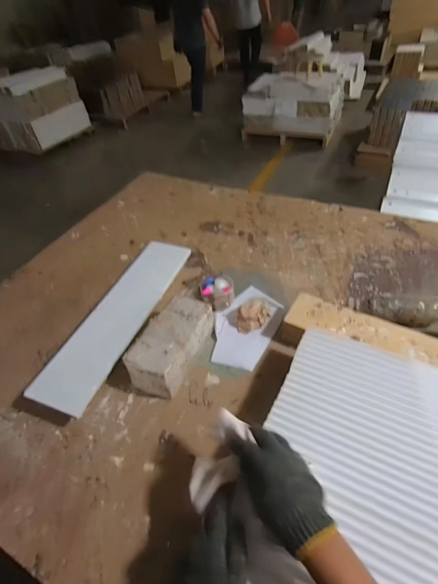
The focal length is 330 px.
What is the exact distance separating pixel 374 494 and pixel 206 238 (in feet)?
2.741

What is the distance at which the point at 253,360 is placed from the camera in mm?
780

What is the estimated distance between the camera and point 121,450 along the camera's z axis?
646 millimetres

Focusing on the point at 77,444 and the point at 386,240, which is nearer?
the point at 77,444

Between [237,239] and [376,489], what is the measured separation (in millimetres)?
781

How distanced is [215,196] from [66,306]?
0.676 meters

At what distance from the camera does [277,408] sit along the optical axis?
0.580 m

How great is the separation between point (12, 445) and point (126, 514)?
0.289 m

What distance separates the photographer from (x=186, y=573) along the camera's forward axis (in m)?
0.402

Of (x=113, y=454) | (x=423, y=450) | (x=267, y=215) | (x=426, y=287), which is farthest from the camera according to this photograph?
(x=267, y=215)

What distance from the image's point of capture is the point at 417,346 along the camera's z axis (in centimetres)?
69.4

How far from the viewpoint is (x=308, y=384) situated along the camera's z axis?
62.2cm

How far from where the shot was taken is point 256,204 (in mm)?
1200

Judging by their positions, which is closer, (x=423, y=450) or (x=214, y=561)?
(x=214, y=561)

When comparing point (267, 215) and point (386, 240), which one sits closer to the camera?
point (386, 240)

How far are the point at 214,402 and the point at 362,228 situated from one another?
736mm

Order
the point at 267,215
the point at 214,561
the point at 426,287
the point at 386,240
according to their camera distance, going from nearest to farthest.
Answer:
the point at 214,561, the point at 426,287, the point at 386,240, the point at 267,215

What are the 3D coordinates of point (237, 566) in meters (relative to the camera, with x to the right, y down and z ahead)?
(0.023, 0.345, 0.410)

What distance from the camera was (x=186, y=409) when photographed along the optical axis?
2.303 ft

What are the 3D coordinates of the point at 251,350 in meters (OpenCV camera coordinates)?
(0.079, 0.144, 0.800)

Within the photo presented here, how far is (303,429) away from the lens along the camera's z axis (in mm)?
564

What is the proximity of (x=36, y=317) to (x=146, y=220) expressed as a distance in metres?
0.507

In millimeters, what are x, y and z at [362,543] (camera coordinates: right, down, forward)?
(201, 352, 456)
